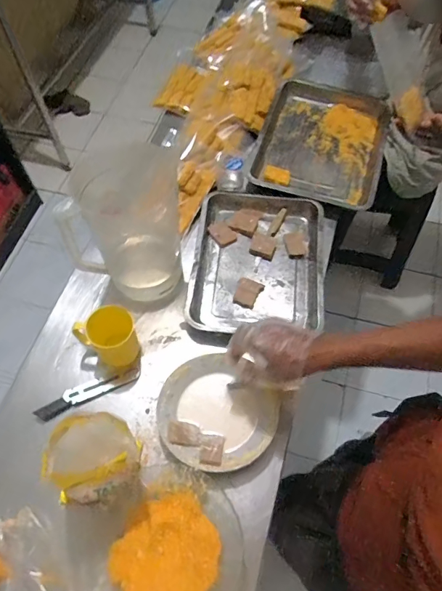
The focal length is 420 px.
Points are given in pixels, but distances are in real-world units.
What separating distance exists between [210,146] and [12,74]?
136.9 centimetres

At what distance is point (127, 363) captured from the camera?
2.487 ft

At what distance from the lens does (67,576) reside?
552mm

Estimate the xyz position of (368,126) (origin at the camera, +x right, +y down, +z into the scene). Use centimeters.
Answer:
(37.7, -42.4, 111.2)

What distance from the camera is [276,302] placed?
2.726 ft

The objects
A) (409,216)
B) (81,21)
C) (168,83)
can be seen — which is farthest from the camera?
(81,21)

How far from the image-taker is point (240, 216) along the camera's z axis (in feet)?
3.01

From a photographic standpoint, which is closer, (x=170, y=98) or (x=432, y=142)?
(x=170, y=98)

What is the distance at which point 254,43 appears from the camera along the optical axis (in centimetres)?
116.8

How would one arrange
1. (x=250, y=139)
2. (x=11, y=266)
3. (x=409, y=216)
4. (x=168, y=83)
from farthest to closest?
1. (x=11, y=266)
2. (x=409, y=216)
3. (x=168, y=83)
4. (x=250, y=139)

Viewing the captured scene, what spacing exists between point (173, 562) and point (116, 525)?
13.0 centimetres

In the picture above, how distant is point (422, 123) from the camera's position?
105.9 centimetres

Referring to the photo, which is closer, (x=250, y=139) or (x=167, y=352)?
(x=167, y=352)

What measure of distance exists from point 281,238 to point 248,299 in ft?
0.57

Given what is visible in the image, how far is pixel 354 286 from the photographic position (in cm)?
177.8

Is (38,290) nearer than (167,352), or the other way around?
(167,352)

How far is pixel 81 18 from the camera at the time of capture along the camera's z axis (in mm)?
2321

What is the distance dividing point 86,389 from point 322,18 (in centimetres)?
131.1

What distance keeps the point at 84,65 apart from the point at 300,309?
228.1 centimetres

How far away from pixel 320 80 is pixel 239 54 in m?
0.23

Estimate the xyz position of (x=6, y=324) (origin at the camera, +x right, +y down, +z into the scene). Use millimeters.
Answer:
(-904, 132, 1750)

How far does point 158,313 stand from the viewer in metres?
0.82

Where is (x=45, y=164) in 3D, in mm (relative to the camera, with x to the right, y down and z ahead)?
(-852, -618, 2083)
